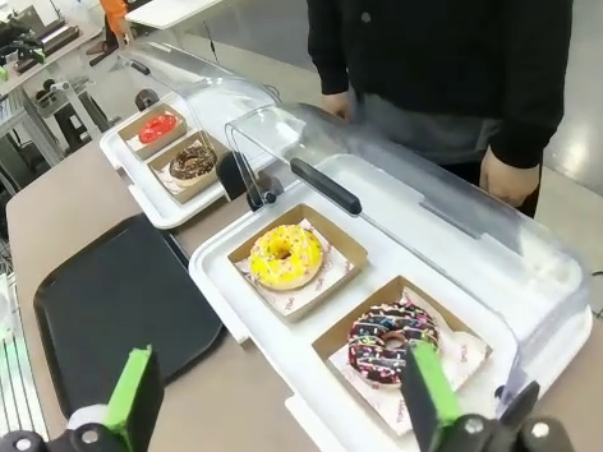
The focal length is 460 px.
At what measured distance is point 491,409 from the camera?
39.6cm

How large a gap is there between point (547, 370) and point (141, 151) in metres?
0.806

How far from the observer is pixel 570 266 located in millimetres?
315

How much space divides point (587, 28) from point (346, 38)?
2512 mm

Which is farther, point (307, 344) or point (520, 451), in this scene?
point (307, 344)

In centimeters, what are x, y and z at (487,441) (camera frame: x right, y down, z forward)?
(4.6, 5.2, 9.8)

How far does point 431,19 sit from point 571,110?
5.708ft

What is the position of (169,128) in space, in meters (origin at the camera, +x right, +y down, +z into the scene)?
(-0.270, -0.201, 0.906)

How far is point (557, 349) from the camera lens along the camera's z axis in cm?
41.1

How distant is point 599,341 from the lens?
0.406 metres

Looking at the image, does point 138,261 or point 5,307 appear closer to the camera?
point 138,261

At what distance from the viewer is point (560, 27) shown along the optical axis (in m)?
0.407

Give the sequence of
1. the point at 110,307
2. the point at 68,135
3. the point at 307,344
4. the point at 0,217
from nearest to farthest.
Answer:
the point at 307,344
the point at 110,307
the point at 0,217
the point at 68,135

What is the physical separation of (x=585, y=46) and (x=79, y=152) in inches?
102.57

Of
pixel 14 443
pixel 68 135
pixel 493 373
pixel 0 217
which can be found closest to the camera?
pixel 14 443

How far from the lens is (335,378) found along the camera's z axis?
0.470 metres

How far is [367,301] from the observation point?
49.4 centimetres

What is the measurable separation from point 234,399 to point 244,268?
0.574 feet

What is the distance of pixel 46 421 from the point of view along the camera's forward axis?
52.6 centimetres

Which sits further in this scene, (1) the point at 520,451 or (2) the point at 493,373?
(2) the point at 493,373

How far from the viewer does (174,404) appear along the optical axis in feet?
1.651

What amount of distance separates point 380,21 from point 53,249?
697 mm

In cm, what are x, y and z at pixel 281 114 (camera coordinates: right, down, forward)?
(-2.3, -13.4, 54.1)
